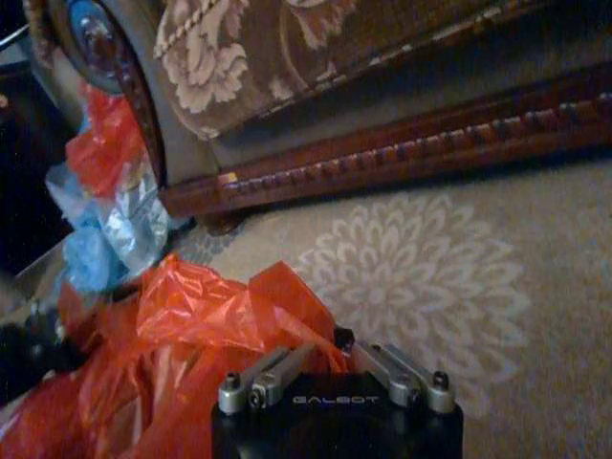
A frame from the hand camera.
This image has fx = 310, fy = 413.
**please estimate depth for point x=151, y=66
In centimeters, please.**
68.3 cm

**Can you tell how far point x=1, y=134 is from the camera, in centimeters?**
165.4 cm

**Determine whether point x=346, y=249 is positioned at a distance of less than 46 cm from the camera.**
No

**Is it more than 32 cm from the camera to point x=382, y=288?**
Yes

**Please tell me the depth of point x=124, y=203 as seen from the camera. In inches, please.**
37.6 in

